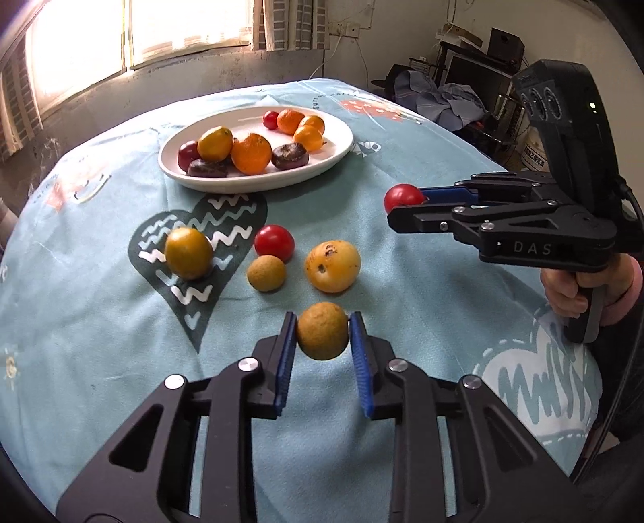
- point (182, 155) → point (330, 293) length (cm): 22.1
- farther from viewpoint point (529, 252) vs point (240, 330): point (240, 330)
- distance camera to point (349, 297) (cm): 17.5
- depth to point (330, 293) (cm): 17.7
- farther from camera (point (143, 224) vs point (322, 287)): point (143, 224)
